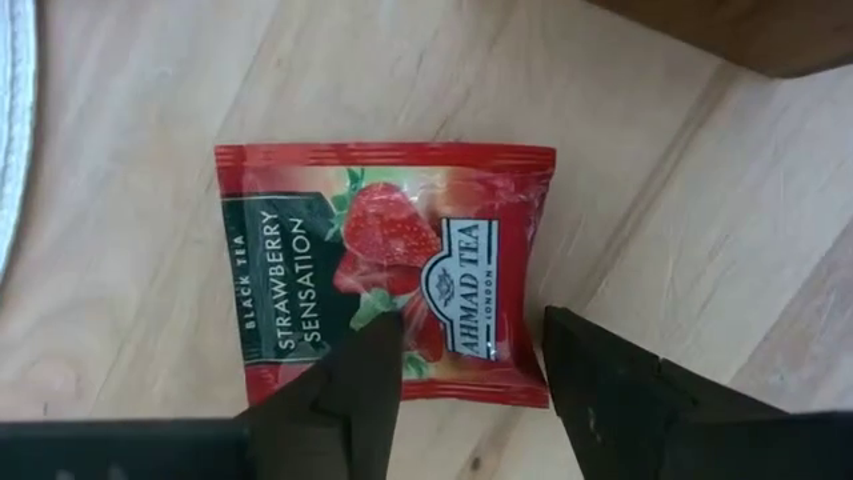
The red strawberry tea sachet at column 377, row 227 left of the gripper? Yes or no? yes
How much up or down, in gripper terms, separates the jaws' aim from the red strawberry tea sachet? up by 28 mm
Tell me the distance from the camera to the red strawberry tea sachet. approximately 91 mm
